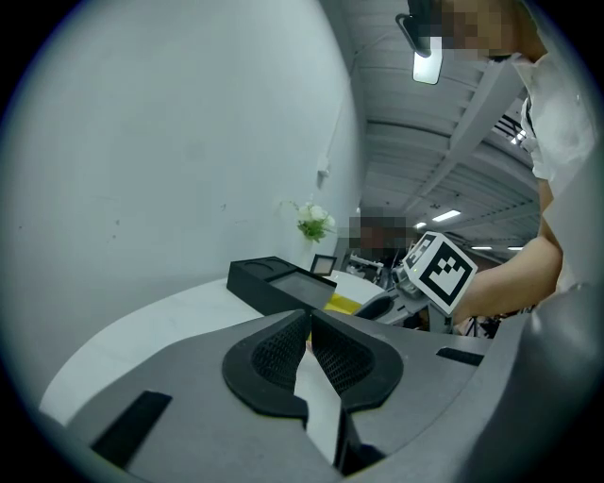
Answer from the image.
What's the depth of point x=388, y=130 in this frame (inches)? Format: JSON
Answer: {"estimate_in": 55.2}
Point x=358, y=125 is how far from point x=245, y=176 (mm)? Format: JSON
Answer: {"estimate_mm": 1412}
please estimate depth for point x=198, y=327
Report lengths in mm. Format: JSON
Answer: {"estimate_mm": 199}
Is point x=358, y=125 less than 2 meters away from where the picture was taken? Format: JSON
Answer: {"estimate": true}
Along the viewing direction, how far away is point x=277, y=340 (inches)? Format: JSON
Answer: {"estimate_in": 2.9}
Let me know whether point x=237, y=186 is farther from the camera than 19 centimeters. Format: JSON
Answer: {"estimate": true}
